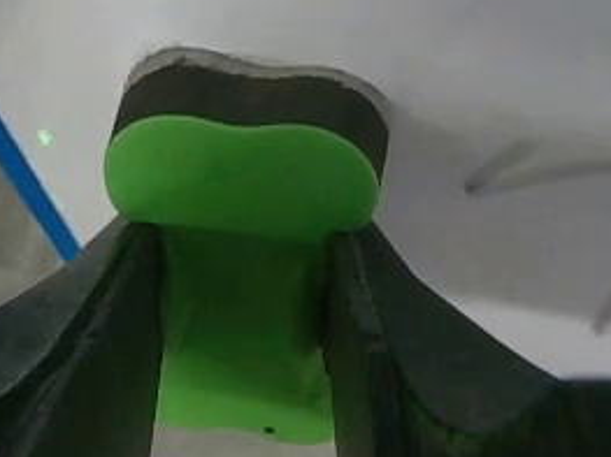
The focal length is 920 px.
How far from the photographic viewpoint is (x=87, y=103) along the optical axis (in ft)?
0.49

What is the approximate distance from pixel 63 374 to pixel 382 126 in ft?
0.21

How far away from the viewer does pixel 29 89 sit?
15.1cm

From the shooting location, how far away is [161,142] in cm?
12.4

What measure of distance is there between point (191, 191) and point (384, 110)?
3.0 centimetres

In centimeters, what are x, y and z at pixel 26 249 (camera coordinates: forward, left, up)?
(25.9, 7.9, -0.6)

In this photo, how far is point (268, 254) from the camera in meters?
0.12

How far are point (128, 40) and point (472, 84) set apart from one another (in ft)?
0.16

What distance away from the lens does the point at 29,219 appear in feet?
0.83

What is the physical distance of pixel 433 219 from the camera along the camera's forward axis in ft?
0.52

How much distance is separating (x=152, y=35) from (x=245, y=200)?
28mm

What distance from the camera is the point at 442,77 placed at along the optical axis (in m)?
0.12

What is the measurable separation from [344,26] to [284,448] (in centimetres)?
9.1

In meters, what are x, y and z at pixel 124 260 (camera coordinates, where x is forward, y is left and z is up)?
(0.114, 0.022, -0.004)

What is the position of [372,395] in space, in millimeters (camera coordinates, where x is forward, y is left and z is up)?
(35, -2, -6)

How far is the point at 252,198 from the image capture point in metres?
0.13

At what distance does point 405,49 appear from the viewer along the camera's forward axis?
12.0 cm
